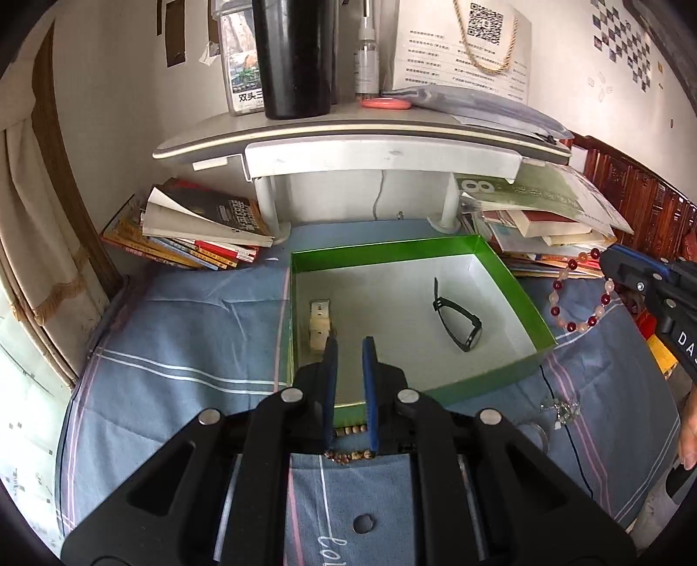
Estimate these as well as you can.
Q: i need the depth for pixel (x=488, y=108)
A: 8.5 in
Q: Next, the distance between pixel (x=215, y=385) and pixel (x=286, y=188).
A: 15.2 in
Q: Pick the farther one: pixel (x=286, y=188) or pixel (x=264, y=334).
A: pixel (x=286, y=188)
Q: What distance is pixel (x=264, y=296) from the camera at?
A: 14.8 in
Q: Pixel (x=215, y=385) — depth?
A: 10.7 in
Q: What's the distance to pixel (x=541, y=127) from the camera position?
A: 8.3 in
